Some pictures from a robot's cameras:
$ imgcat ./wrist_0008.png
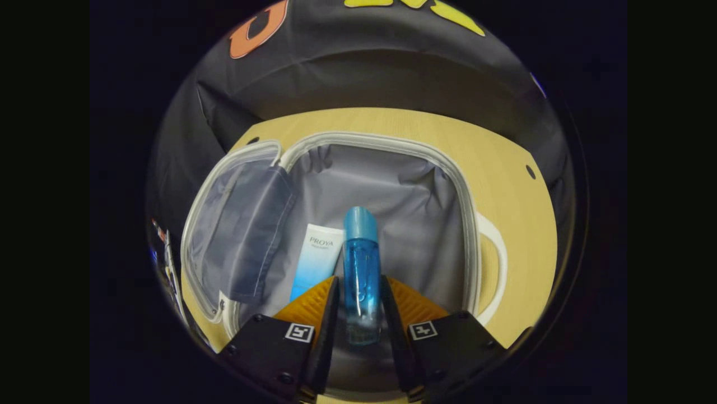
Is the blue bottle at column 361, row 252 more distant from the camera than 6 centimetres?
Yes.
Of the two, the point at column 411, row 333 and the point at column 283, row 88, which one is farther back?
The point at column 283, row 88 is the more distant one.
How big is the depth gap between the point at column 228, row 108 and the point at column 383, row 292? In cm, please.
It's 21.5 centimetres farther away.
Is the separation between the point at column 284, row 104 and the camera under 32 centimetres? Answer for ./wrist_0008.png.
No.
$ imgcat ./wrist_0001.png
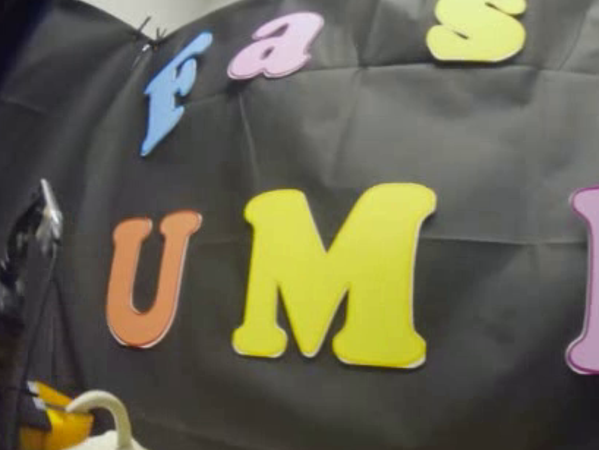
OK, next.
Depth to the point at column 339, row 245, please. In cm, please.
The camera is 80.6 centimetres from the point at column 339, row 245.
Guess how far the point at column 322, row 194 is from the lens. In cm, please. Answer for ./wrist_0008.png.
Approximately 25.1 centimetres.
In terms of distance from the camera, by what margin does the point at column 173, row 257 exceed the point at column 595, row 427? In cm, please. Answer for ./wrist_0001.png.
The point at column 173, row 257 sits 41.3 centimetres further back.
